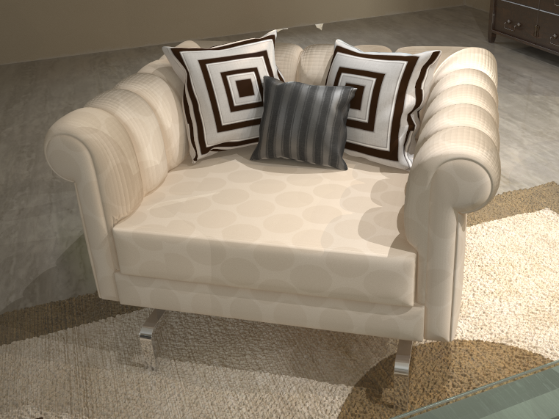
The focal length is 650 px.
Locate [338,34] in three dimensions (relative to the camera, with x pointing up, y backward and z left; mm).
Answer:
(1065, -3892, -362)

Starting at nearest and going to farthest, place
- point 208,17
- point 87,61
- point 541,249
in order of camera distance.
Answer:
point 541,249 < point 87,61 < point 208,17

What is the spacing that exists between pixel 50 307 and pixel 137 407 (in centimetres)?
45

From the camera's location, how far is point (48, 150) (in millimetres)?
1245

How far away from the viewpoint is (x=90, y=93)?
3.14m

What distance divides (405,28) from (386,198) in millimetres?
2914

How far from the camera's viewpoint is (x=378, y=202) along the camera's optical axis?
4.20 ft

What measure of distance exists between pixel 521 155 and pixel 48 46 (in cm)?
272

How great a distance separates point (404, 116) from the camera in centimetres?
138

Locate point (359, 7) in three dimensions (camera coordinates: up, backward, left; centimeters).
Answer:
(134, -421, -53)

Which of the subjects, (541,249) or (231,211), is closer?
(231,211)

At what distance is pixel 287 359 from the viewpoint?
140 cm

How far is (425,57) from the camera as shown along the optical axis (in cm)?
135

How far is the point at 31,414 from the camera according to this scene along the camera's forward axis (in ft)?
4.35

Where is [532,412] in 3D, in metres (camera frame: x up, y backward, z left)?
(-1.20, -3.87, -1.50)

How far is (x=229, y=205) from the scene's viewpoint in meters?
1.31

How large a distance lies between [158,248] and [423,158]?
535 mm

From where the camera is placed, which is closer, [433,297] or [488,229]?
[433,297]

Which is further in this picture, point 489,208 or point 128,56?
point 128,56

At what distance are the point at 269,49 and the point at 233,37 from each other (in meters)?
2.58

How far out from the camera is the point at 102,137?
123 cm

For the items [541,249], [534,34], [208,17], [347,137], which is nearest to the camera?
[347,137]

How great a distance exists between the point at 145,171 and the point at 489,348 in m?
0.82
